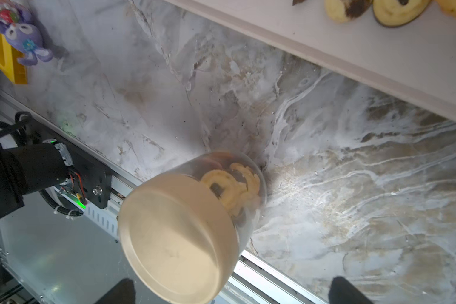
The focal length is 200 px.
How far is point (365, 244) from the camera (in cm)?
18.4
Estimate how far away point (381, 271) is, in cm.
18.5
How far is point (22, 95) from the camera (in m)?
0.331
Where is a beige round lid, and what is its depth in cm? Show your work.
Position in the image: (178, 237)
Edge pixels: (143, 183), (215, 295)
Span in the image = sqrt((215 - 143)^2 + (295 - 183)^2) = 133 px
Real span ≈ 7.4 cm
Distance = focal length * real span / span in the image = 200 * 7.4 / 133 = 11.1 cm
